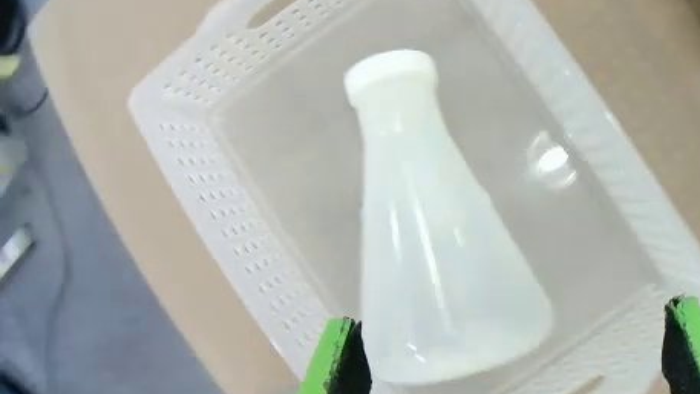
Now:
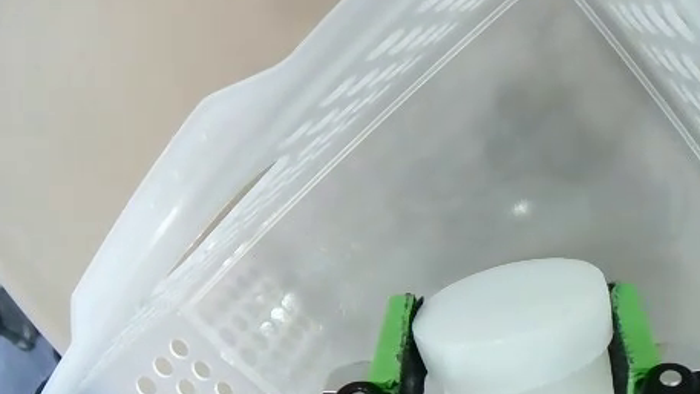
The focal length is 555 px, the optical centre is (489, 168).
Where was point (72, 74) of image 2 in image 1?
out of view
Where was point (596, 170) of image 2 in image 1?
[444, 44]
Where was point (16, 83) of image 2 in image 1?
out of view
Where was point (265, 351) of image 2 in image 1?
[253, 145]
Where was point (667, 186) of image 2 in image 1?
[477, 54]
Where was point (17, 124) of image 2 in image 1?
[137, 7]
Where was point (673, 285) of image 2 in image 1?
[482, 110]
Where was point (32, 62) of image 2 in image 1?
out of view
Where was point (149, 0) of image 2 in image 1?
out of view
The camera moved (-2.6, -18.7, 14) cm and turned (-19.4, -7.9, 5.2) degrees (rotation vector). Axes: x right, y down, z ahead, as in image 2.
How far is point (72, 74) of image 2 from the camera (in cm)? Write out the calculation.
Match in image 1: out of view, so can't triangulate
Depth ≈ 16.1 cm
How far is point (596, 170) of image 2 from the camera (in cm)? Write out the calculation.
Match in image 1: (444, 44)
Lens distortion: small
With the camera's turn undone = (444, 44) rotated by (19.4, 7.9, -5.2) degrees = (498, -176)
Shift in y = -176 − 170 = -346 px
Pixels from centre = -176 − 168 = -344 px
Depth = (focal length × move down − pixels from centre × move ahead) / shift = (555 × (-18.7) − (-344) × 14) / (-346) = (-10378.5 − (-4816)) / (-346) = -5562.5 / (-346) = 16.1 cm
